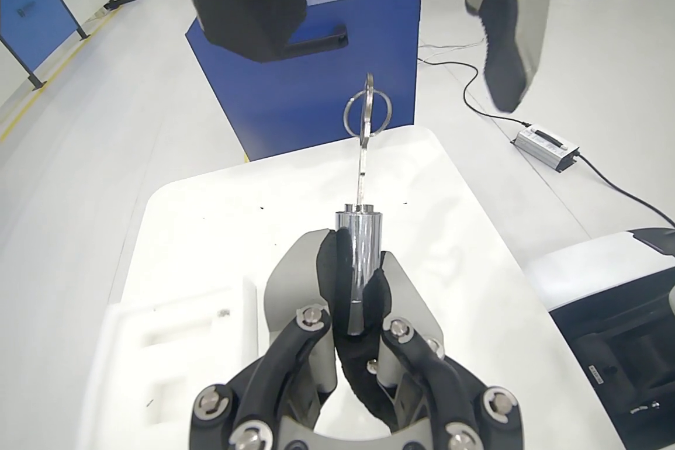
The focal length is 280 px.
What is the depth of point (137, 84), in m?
2.264
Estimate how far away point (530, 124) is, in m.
1.465
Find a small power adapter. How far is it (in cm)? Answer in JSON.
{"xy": [539, 142], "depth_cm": 128.2}
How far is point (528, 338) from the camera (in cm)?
33.3
